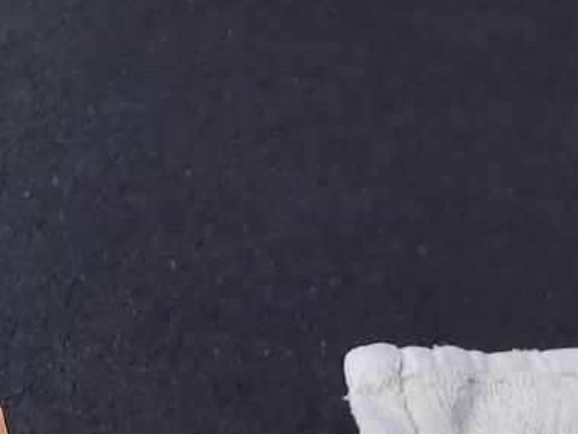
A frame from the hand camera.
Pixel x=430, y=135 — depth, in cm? 26.6cm
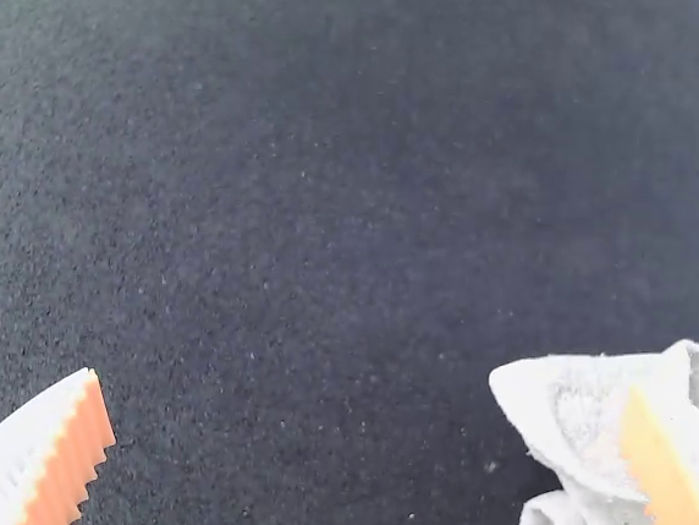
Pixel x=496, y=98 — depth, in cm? 34.1cm
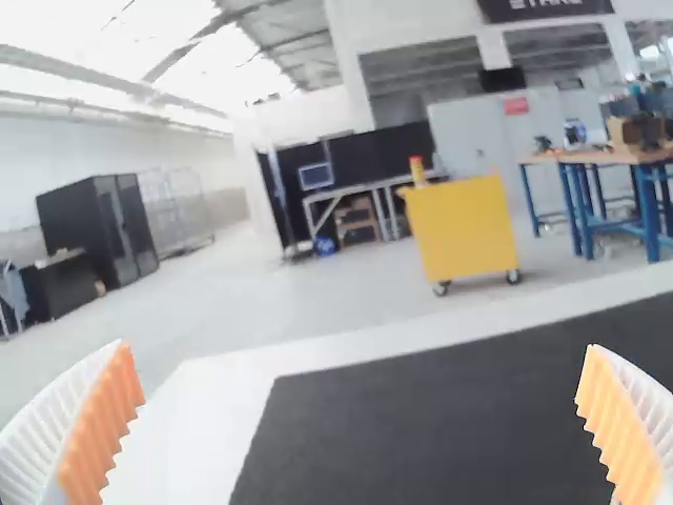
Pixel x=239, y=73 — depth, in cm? 922.4cm
